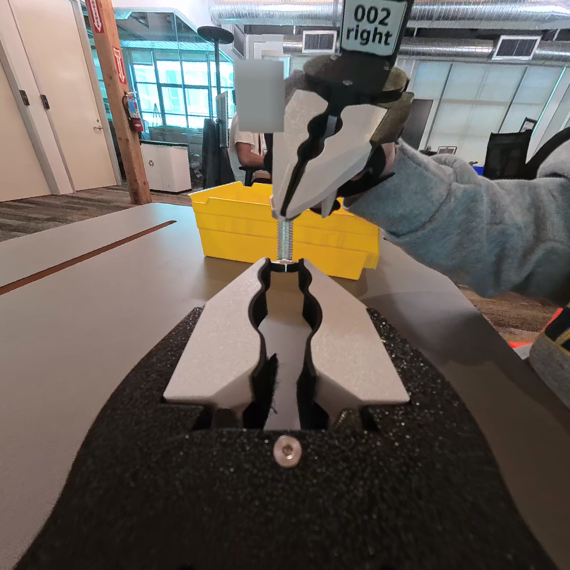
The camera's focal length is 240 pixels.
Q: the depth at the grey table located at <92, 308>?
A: Roughly 26.9 cm
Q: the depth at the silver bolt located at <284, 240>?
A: Roughly 13.5 cm
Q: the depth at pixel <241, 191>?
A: Roughly 53.0 cm
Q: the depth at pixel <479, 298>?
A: Roughly 174.4 cm
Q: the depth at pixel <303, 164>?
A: Roughly 12.3 cm
